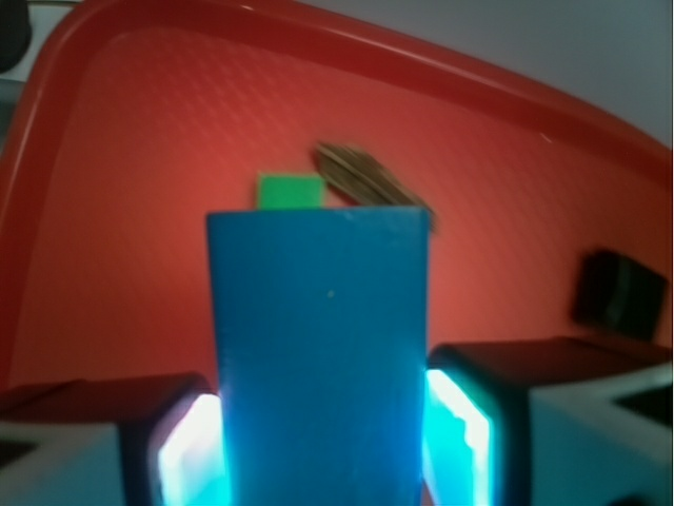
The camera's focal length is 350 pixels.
| the surface at (x=561, y=274) camera depth (centimeters) | 18.8 |
| further back: the surface at (x=613, y=81) or the surface at (x=172, y=236) | surface at (x=613, y=81) |
| the surface at (x=433, y=155) distance from lens (centimeters) | 18.1 |
| distance from camera to the surface at (x=119, y=166) (centimeters) | 16.5 |
| depth of the surface at (x=588, y=159) (centimeters) | 19.2 |
| line length the surface at (x=433, y=155) to the surface at (x=119, y=166) (centimeters) | 15.9 |
| the surface at (x=42, y=245) to the surface at (x=172, y=236) straight line (centimeters) | 6.4 |
| the surface at (x=42, y=245) camera range (centimeters) | 16.1 |
